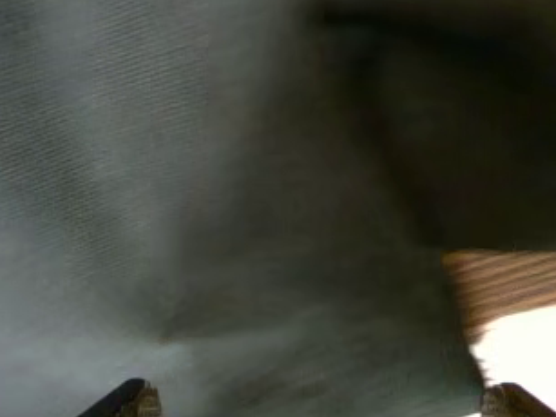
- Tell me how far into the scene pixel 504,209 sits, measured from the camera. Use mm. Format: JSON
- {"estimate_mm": 102}
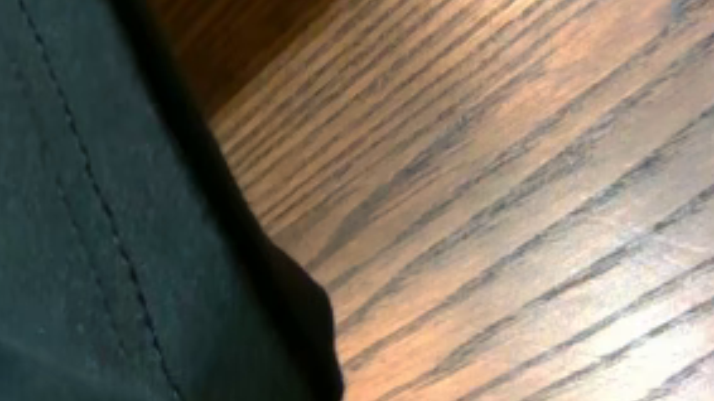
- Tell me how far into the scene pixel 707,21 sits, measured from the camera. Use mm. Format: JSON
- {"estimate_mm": 139}
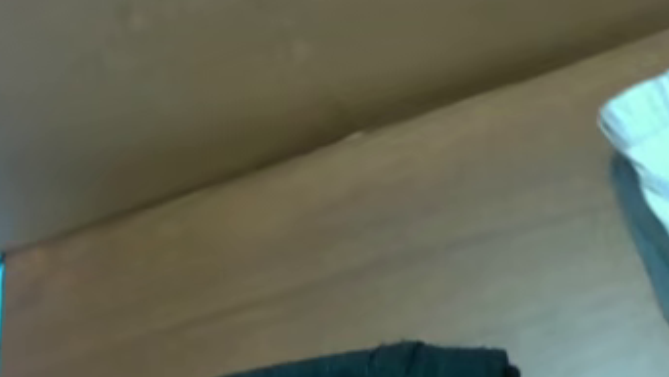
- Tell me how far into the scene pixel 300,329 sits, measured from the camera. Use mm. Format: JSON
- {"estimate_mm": 653}
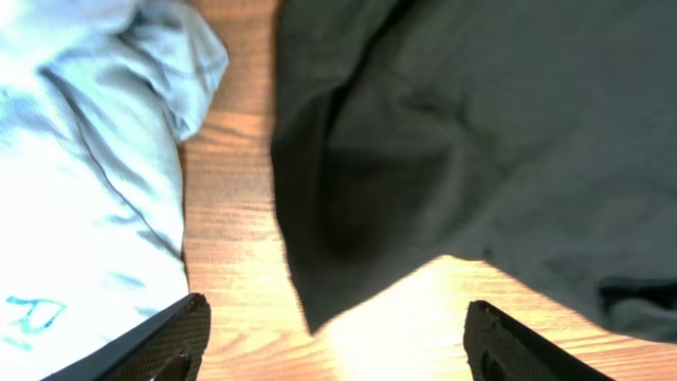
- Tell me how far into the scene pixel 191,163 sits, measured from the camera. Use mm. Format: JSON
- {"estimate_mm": 184}
